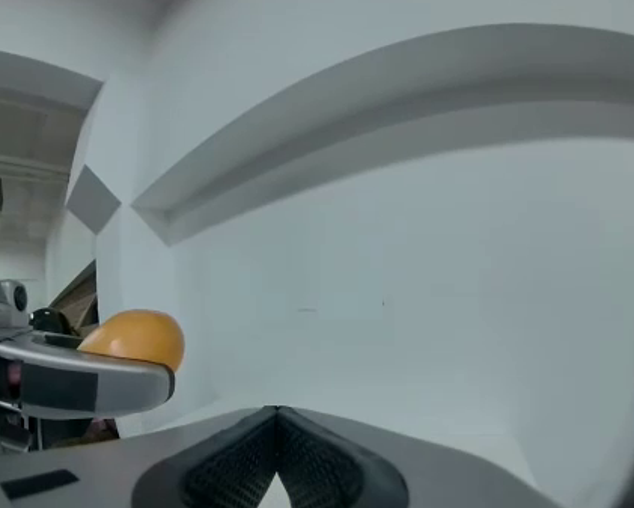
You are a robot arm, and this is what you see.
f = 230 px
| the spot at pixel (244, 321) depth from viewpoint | 0.584 m |
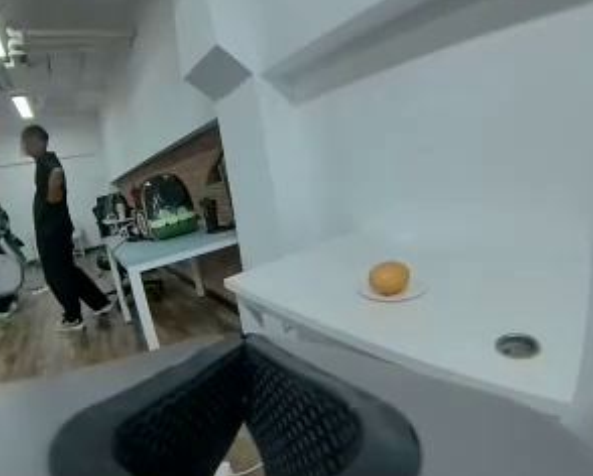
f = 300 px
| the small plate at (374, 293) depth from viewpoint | 0.664 m |
